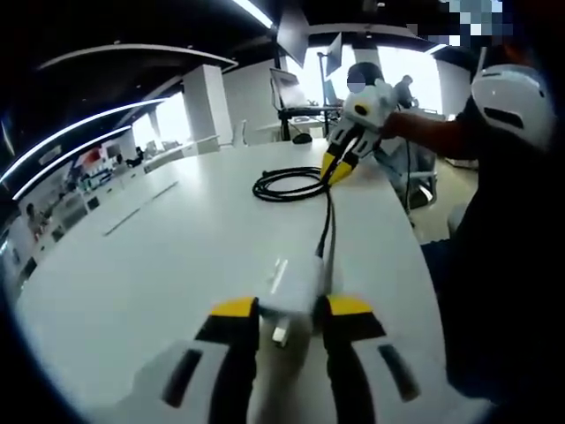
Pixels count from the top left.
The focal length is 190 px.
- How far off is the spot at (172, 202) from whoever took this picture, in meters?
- Its depth is about 0.367m.
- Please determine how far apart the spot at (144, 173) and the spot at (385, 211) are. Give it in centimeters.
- Just about 267.1cm.
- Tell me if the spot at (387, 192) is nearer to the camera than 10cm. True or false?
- False
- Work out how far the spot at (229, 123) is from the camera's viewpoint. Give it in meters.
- Somewhere near 4.139m.
